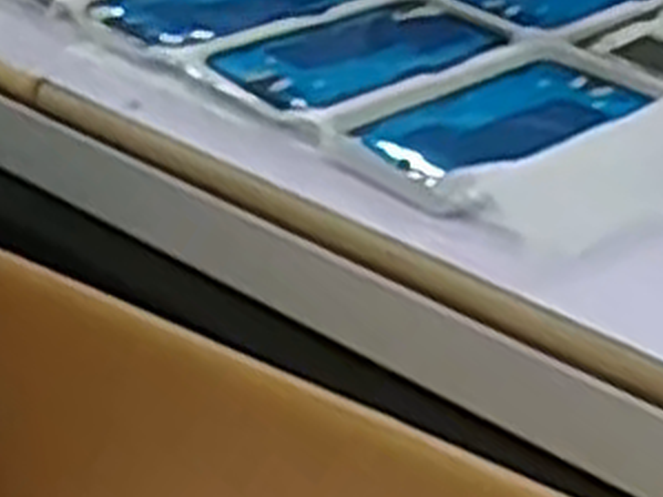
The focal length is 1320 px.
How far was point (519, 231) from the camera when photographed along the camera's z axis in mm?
541

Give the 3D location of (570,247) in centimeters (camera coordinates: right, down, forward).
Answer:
(9.8, 0.0, 54.2)

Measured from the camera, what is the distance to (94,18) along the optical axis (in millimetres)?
714

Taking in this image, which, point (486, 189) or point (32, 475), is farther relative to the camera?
point (32, 475)

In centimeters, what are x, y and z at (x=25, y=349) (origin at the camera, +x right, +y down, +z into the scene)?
(-13.8, 4.5, 58.9)

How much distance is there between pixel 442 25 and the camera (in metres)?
0.731

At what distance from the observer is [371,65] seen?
672 millimetres

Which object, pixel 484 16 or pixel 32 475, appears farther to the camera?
pixel 484 16

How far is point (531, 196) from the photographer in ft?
1.786

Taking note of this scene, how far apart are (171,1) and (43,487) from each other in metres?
0.279

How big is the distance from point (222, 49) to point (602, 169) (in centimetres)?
21.7

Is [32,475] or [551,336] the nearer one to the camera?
[551,336]

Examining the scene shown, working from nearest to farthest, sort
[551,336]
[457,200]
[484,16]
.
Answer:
1. [551,336]
2. [457,200]
3. [484,16]

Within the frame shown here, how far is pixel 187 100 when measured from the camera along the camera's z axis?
24.97 inches

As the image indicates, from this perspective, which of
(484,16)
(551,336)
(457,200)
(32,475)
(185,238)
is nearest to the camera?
(551,336)

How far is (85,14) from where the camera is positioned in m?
0.719

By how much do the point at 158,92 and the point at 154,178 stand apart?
48 mm

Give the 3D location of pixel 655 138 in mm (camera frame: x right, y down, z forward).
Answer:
(143, -48, 592)

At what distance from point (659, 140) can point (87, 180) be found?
0.274 metres

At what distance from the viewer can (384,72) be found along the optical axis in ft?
2.192

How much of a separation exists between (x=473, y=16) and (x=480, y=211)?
0.229 meters

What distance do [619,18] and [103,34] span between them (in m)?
0.296

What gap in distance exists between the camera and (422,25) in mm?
727
